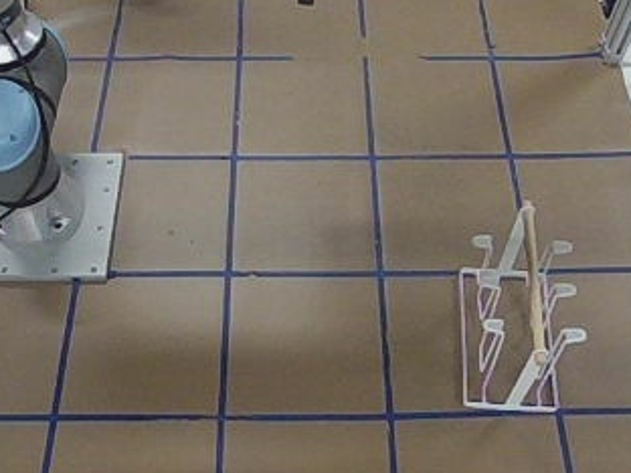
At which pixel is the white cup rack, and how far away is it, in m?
(508, 332), 1.118 m
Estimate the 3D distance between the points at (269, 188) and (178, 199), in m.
0.15
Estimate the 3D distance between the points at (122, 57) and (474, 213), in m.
0.73
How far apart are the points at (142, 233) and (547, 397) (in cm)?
67.9
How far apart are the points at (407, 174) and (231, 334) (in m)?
0.42
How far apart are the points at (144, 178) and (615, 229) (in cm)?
78.8
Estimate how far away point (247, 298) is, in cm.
115.8
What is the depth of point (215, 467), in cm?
102.7
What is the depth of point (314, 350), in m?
1.11
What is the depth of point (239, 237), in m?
1.22
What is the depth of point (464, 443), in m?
1.04
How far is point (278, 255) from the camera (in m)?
1.19
